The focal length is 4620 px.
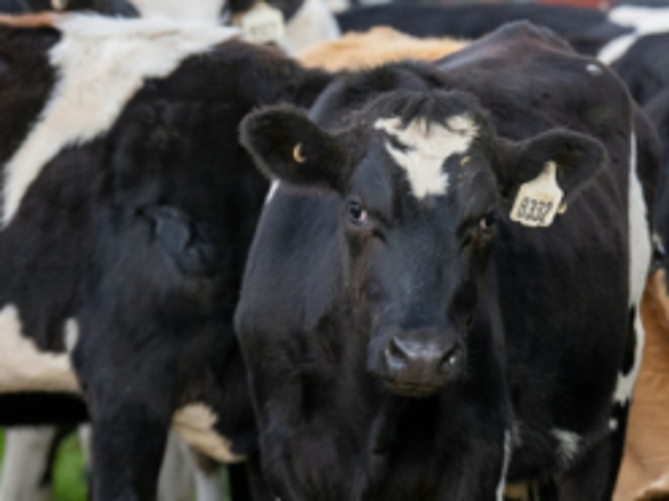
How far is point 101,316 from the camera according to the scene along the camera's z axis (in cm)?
1203

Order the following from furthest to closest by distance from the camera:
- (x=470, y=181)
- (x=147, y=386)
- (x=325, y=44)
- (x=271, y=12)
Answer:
(x=271, y=12)
(x=325, y=44)
(x=147, y=386)
(x=470, y=181)

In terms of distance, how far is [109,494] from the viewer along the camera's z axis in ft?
39.0

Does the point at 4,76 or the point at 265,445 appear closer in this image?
the point at 265,445

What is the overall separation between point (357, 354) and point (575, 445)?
1.43 metres

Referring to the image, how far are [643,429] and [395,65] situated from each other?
2.15 meters

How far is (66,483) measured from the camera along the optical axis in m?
19.9

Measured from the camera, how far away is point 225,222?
12.1 metres

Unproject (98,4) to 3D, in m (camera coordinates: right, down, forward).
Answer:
(-0.89, -0.93, 17.43)

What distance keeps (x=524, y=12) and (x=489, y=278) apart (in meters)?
10.4

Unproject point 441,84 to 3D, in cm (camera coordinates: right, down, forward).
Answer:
(25, -40, 1101)

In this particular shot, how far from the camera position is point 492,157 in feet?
33.3

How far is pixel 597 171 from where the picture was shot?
10.7m

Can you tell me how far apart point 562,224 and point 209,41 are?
1.91m

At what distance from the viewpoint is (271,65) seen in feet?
41.3

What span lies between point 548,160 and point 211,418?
6.91ft

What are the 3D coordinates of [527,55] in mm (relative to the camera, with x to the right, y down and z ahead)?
(520, -527, 12432)

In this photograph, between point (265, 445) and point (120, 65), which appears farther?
point (120, 65)

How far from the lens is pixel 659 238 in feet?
44.9

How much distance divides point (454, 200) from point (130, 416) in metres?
2.18

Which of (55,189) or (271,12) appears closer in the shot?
(55,189)

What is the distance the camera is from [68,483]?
19.9 meters

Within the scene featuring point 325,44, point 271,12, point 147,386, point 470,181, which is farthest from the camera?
point 271,12
